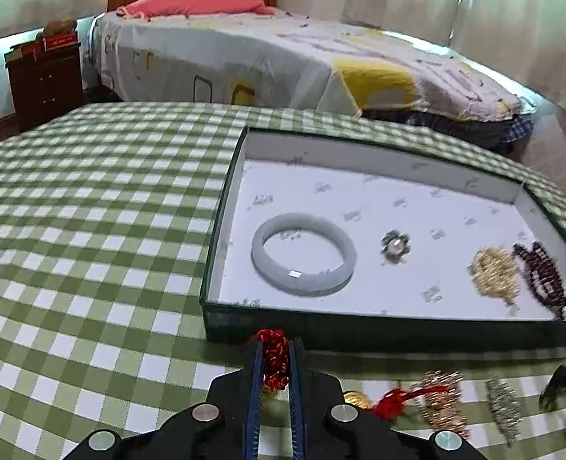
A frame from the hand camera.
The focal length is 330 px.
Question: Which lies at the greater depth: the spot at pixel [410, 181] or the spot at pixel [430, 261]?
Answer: the spot at pixel [410, 181]

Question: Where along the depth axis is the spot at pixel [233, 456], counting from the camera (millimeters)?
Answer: 56 millimetres

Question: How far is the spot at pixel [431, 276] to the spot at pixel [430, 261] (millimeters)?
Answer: 17 millimetres

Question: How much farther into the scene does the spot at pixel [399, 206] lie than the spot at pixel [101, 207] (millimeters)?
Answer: 46 millimetres

